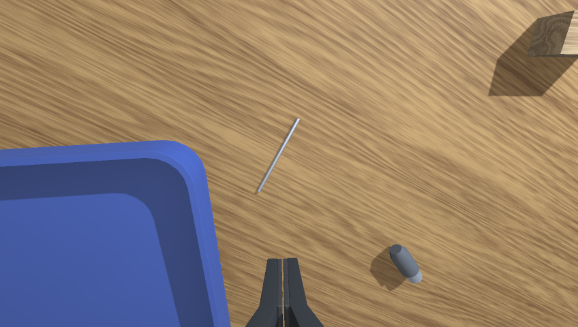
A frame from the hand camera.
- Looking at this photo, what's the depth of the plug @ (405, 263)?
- 0.241 metres.
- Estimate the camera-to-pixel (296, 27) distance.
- 0.188 metres.
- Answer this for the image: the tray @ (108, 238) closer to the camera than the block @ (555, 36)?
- No.
